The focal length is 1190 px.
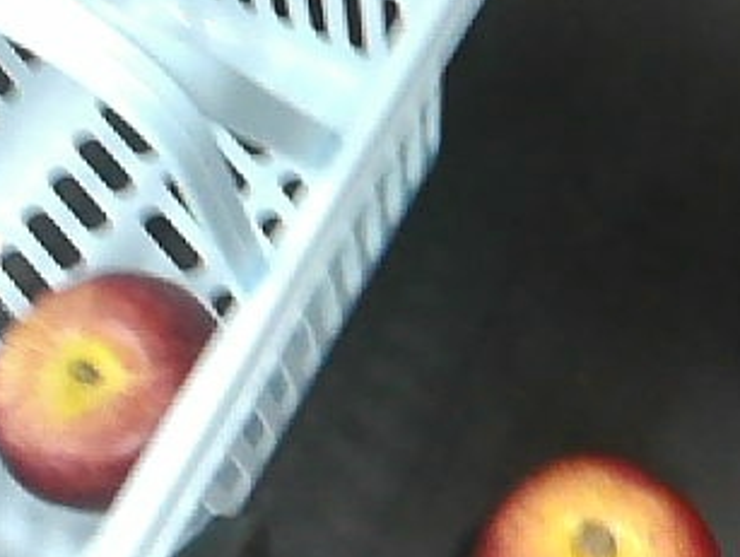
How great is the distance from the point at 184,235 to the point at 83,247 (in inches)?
1.51

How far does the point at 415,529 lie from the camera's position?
0.431m

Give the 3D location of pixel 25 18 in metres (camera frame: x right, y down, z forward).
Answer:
(-0.062, -0.047, 0.232)

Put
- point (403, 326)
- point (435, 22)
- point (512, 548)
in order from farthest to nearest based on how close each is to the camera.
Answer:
point (403, 326)
point (512, 548)
point (435, 22)

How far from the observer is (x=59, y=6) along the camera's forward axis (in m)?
0.234

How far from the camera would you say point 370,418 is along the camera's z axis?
0.450 metres

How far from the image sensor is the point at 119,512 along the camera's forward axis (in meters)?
0.291

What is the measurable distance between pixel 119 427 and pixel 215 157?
0.151 metres

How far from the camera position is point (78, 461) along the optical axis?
38.0 cm

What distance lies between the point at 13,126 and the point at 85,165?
0.032 m

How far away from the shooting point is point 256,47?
505mm

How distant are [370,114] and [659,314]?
0.600 feet

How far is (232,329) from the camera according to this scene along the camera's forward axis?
0.307 metres

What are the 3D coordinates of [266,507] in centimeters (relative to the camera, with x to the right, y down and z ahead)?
(-3.7, 8.3, 44.1)

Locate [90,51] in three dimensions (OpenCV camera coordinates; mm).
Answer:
(-51, -42, 233)

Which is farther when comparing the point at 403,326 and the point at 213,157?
the point at 403,326

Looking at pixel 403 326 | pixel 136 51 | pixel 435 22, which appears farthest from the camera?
pixel 403 326

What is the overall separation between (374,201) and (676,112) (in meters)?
0.176

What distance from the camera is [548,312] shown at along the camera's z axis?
460 millimetres

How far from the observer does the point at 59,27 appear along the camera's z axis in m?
0.231

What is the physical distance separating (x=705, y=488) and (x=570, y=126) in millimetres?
161

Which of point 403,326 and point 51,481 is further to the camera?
point 403,326

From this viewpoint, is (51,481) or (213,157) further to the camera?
(51,481)
